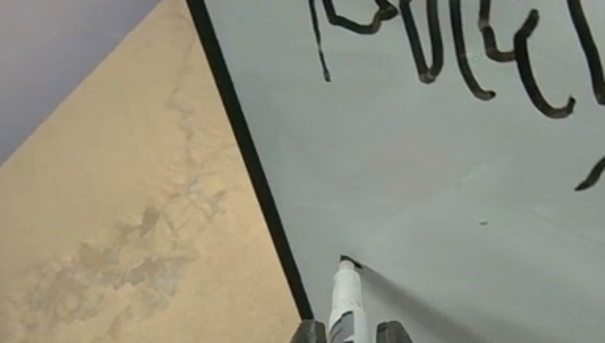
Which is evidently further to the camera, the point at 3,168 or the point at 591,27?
the point at 3,168

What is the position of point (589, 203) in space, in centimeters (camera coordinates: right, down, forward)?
(6.1, 0.7, 14.2)

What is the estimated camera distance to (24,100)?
0.577 metres

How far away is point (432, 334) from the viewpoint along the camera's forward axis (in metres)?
0.193

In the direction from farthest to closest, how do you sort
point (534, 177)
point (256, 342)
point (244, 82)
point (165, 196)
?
point (165, 196), point (256, 342), point (244, 82), point (534, 177)

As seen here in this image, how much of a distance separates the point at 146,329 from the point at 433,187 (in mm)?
256

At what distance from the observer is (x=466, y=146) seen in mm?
155

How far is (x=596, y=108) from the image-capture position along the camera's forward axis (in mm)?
131

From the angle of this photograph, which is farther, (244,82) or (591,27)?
(244,82)

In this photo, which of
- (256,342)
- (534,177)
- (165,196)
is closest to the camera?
(534,177)

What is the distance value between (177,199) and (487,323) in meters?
0.277

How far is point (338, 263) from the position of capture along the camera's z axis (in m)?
0.202

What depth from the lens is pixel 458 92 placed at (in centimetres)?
14.9

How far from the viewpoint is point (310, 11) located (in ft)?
0.538

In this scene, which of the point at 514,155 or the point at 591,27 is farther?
the point at 514,155

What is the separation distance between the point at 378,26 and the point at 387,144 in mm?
29

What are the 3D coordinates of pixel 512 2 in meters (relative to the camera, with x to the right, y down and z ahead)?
(0.040, -0.032, 0.133)

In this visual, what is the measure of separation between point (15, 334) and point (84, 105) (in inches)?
7.33

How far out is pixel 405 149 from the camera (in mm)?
166

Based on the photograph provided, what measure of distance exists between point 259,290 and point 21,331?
0.175 metres

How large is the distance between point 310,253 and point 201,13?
0.074 meters

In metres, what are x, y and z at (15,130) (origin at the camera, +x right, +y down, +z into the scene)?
(-0.230, -0.031, 0.581)

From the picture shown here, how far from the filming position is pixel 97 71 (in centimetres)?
56.1
